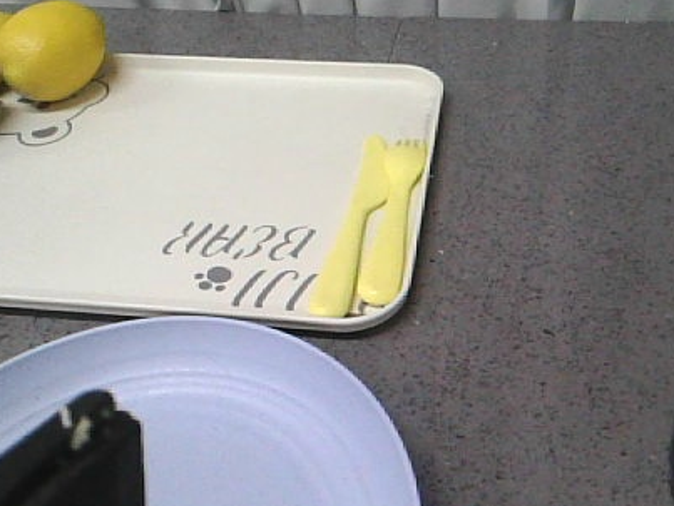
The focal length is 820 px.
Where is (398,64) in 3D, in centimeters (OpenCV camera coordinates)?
(4.5, -13.8, 59.4)

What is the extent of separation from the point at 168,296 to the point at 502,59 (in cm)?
32.8

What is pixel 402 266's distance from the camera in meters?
0.44

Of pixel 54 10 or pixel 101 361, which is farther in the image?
pixel 54 10

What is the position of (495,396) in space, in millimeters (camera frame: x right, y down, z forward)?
(73, 66, 380)

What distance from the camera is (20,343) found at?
0.43 m

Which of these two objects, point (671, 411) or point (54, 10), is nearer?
point (671, 411)

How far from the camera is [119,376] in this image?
0.39 meters

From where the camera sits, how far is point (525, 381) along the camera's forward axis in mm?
385

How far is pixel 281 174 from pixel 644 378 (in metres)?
0.25

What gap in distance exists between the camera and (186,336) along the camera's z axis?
0.39 metres

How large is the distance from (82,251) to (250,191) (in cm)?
10.2

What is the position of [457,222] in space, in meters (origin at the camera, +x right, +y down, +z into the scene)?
(0.070, -0.018, 0.476)

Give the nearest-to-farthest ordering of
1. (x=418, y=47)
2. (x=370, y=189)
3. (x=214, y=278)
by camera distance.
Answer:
1. (x=214, y=278)
2. (x=370, y=189)
3. (x=418, y=47)

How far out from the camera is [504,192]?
0.49 meters

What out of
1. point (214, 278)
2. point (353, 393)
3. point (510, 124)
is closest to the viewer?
point (353, 393)

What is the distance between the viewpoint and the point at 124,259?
470 mm

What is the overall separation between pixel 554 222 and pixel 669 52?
0.23m

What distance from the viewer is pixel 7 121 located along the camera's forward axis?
0.59 meters

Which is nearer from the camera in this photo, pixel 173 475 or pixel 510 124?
pixel 173 475

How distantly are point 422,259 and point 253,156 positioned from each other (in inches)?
5.87

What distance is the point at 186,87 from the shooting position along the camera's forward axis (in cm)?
61.3

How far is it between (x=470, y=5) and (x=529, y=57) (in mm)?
85
